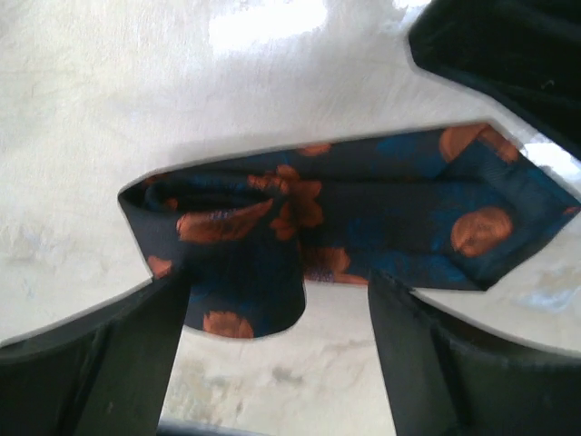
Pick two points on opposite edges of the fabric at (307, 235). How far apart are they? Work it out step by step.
Real size ≈ 17.4 cm
Opposite edges: (149, 266), (558, 186)
Size in pixels = √((558 − 149)² + (266 − 186)²) = 417 px
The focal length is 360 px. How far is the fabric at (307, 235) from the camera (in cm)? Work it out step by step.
Depth = focal length × real size ÷ size in pixels = 360 × 17.4 ÷ 417 = 15.0 cm
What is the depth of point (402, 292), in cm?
11.7
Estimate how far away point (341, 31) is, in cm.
14.2
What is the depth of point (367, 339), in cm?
20.8
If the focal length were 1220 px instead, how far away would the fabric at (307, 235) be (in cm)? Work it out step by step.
Depth = focal length × real size ÷ size in pixels = 1220 × 17.4 ÷ 417 = 50.9 cm
